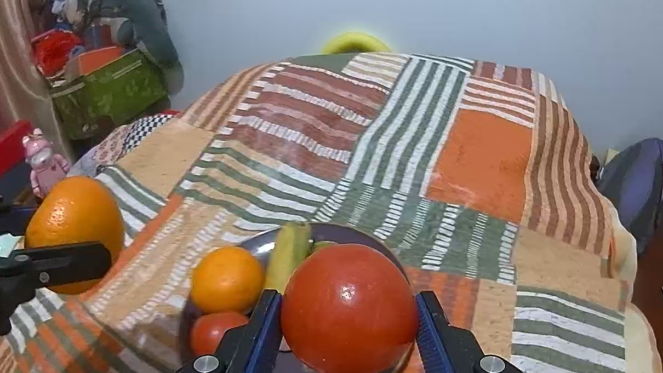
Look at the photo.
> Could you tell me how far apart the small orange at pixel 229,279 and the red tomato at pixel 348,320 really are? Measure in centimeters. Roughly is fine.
17
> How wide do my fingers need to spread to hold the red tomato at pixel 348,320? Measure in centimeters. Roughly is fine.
5
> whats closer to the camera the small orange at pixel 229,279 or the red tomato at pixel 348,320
red tomato
